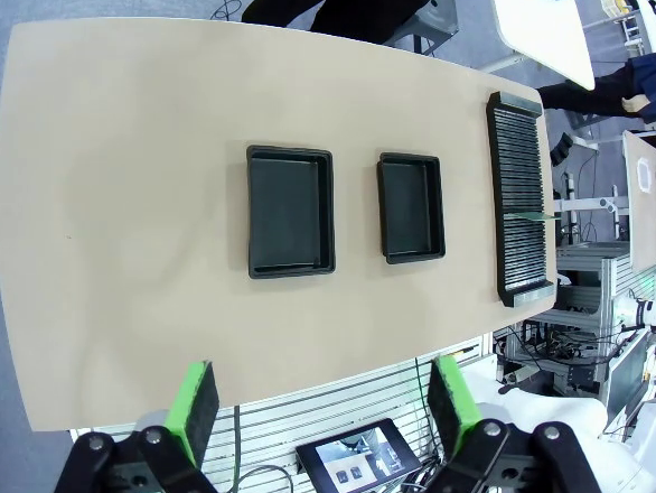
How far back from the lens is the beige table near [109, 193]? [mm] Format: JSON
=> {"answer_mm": 488}
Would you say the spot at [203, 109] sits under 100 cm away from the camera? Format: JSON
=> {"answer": true}
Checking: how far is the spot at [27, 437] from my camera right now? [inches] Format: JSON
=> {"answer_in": 41.7}
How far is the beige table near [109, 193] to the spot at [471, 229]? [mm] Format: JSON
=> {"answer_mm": 682}
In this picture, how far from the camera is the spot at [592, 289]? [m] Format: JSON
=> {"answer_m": 1.821}
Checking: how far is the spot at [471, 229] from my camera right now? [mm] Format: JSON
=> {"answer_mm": 813}
